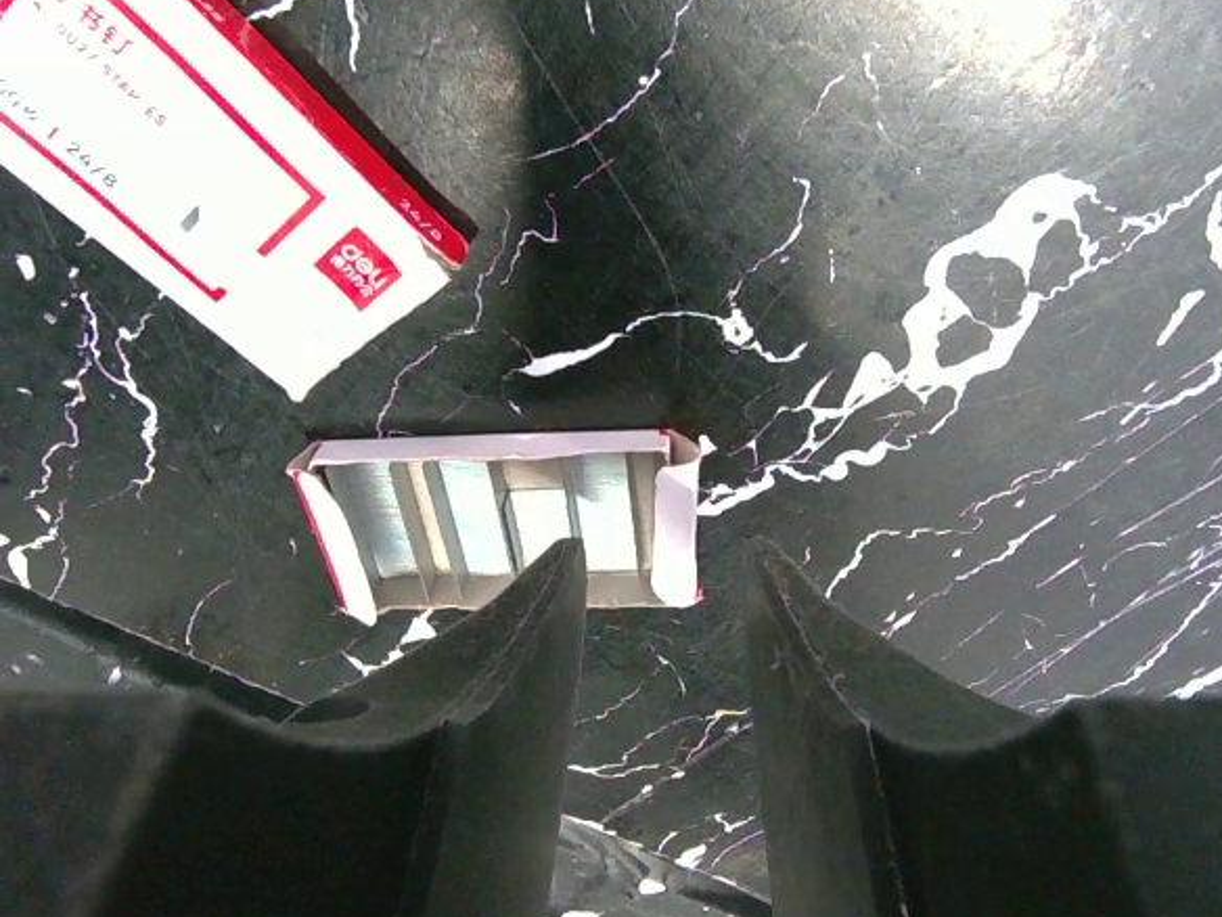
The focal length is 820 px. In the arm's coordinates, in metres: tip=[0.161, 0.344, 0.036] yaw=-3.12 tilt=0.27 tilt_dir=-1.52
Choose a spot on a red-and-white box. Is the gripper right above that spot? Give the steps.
Red-and-white box: at (155, 118)
Going straight down, the gripper lands at: (663, 513)
Offset right in the picture: about -0.069 m
Offset up in the picture: about 0.075 m
Picture right, in the arm's axes = (cos(yaw), sin(yaw)) = (cos(-3.12), sin(-3.12)) = (-1.000, -0.022)
Picture up, in the arm's axes = (-sin(yaw), cos(yaw)) = (0.022, -1.000)
Move = offset right * picture right + offset up * picture up = -0.069 * (-1.000, -0.022) + 0.075 * (0.022, -1.000) = (0.071, -0.073) m
New position = tip + move = (0.161, 0.344) + (0.071, -0.073) = (0.232, 0.271) m
Length of the move = sqrt(0.071^2 + (-0.073)^2) = 0.102 m
Lined up (within 0.02 m)? 0.102 >= 0.02, so no
